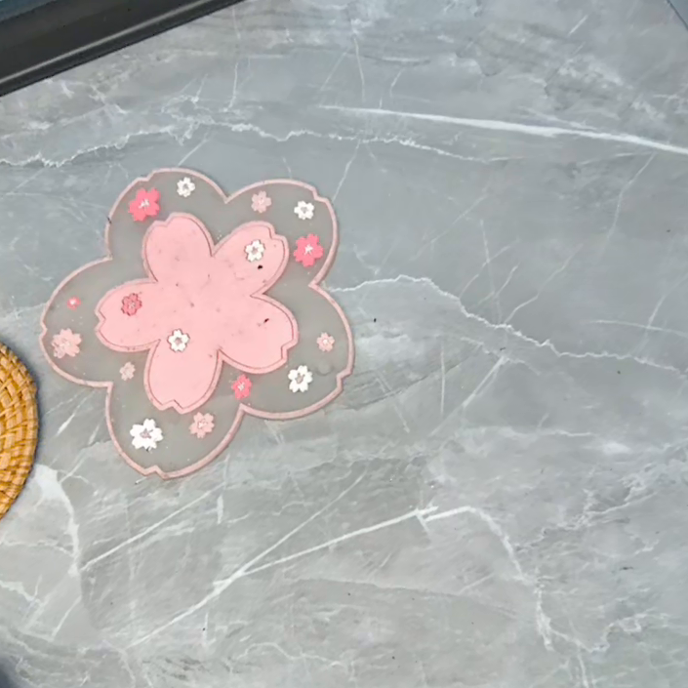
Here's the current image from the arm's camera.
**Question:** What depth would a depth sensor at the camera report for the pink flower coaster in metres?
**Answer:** From the lens, the pink flower coaster is about 0.317 m away.

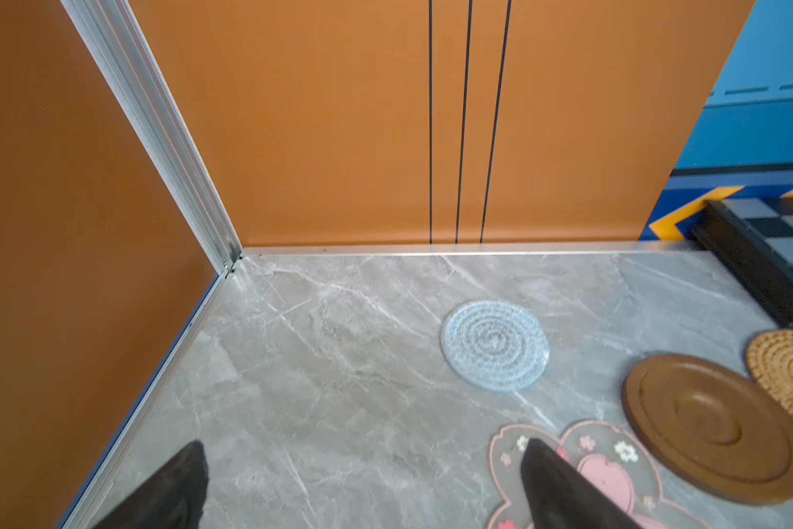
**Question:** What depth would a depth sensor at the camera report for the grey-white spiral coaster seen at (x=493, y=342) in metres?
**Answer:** From the lens, the grey-white spiral coaster seen at (x=493, y=342) is about 0.335 m away.

